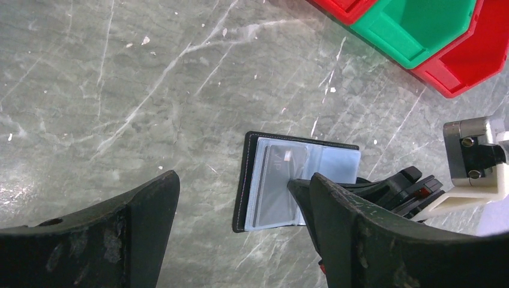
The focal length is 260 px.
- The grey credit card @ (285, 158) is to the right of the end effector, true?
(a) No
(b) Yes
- (b)
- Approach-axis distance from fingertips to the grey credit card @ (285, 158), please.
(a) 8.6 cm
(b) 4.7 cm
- (a)
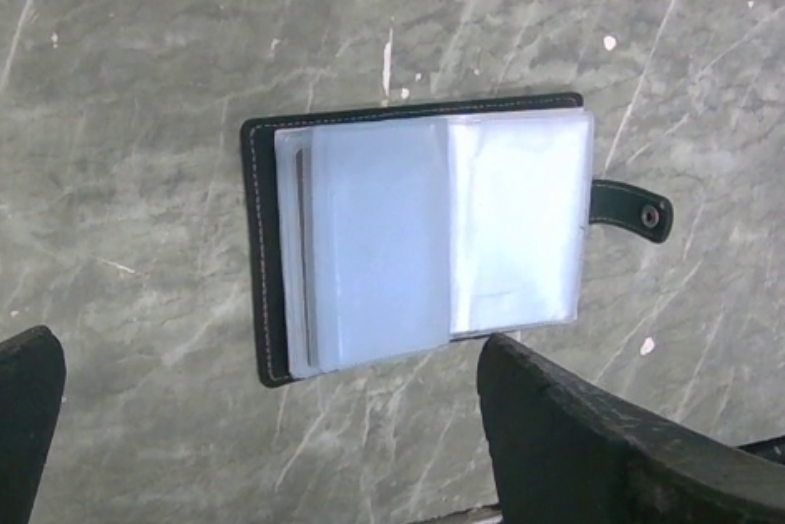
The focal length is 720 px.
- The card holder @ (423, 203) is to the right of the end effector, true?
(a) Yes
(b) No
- (a)
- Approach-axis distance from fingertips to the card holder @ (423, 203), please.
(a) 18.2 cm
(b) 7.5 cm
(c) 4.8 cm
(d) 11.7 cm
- (d)
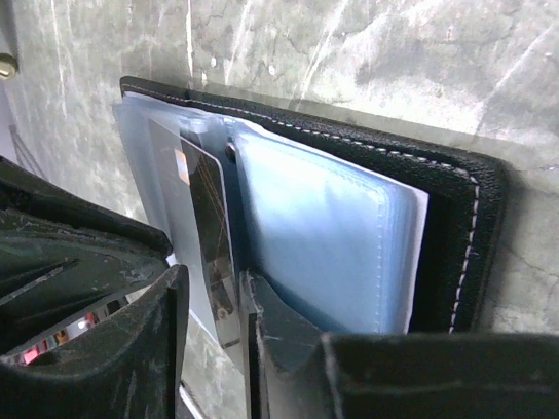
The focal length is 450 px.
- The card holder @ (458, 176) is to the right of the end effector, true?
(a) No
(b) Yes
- (b)
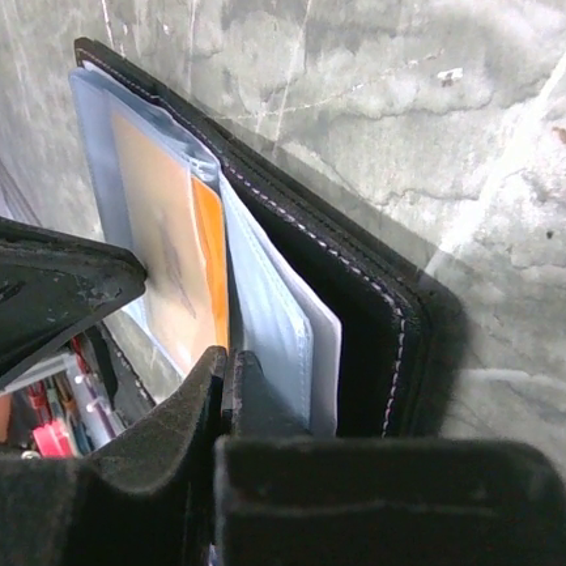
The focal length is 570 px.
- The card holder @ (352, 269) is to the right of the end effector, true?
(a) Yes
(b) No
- (a)
